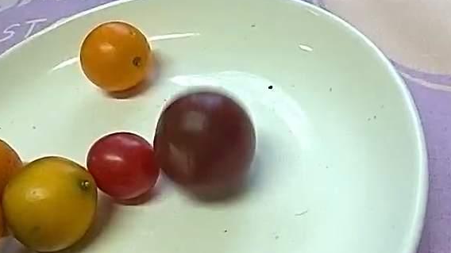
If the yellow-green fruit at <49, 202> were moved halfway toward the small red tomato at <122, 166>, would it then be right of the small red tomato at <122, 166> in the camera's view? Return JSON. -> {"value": "no"}
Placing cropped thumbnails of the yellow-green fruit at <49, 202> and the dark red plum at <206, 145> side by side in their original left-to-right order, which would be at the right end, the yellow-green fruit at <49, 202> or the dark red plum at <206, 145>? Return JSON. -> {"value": "the dark red plum"}
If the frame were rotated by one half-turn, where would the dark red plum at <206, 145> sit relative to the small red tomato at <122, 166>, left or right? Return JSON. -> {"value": "left"}
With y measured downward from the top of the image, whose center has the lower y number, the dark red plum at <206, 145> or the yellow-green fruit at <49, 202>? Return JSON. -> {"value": "the dark red plum"}
